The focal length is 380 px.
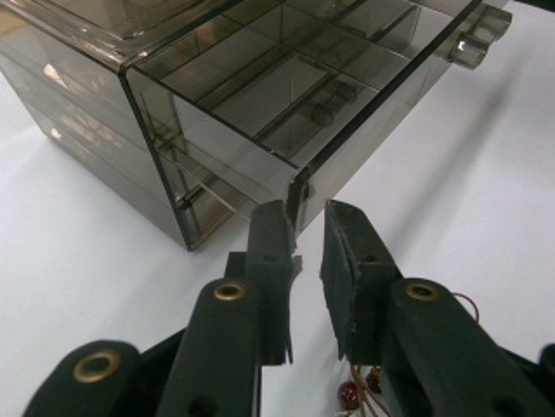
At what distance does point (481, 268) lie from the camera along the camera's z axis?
18.7 centimetres

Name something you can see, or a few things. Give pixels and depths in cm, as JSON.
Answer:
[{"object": "pulled-out drawer", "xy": [307, 105], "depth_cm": 20.7}]

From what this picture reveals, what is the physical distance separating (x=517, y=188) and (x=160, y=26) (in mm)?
205

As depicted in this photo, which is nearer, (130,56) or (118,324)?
(130,56)

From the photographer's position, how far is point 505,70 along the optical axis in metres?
0.278

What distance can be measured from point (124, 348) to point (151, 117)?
0.217 ft

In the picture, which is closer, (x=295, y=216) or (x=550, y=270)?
(x=295, y=216)

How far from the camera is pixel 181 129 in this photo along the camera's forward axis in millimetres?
108

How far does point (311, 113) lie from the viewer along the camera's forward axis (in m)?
0.212

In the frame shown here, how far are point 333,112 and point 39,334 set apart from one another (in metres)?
0.187

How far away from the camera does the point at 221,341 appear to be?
0.058 m

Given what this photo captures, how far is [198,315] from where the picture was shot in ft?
0.208

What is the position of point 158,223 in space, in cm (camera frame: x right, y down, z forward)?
(-5.9, 0.7, 18.6)

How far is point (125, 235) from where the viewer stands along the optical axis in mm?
193

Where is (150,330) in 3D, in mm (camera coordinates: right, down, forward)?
(-57, 54, 166)

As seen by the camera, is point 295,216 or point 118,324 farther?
point 118,324

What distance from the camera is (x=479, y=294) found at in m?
0.179

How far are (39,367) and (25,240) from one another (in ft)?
0.222
